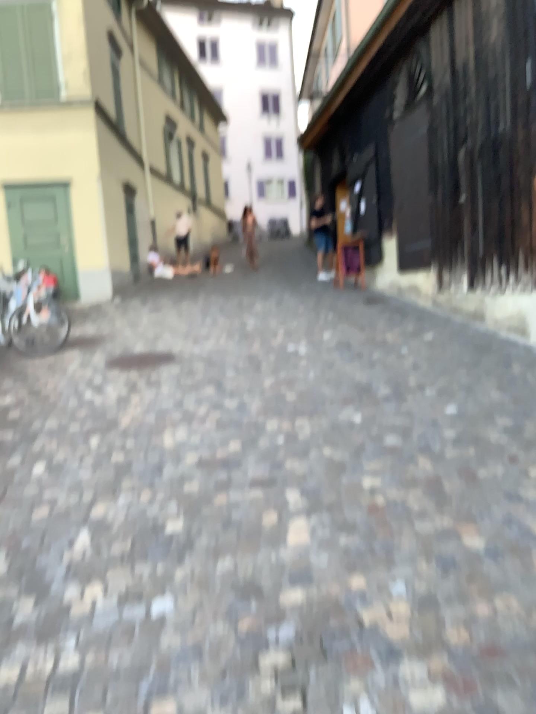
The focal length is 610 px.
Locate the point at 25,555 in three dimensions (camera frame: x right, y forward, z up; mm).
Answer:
(-1067, 2676, -910)

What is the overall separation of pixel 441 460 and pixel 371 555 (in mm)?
1117

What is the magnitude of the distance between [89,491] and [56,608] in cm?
106

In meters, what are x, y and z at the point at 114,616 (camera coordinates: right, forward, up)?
(-0.55, 2.20, -0.97)

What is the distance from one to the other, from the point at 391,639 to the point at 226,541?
0.93 metres

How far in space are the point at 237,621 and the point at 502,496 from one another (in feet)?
4.97

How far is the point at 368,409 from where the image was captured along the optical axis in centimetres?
448

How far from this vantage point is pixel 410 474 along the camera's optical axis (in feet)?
10.7

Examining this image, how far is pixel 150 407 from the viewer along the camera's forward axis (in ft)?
15.9

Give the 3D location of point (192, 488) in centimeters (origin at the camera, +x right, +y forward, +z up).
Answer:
(-40, 329, -75)

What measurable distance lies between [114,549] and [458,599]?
1.45 metres

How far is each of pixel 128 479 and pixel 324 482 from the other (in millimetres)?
1105

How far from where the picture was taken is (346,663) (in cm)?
188

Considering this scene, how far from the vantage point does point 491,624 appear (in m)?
2.02

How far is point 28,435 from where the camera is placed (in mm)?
4309

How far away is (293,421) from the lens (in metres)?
4.33

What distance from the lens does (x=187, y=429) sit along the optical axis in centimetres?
427

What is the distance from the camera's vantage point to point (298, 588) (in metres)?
2.29
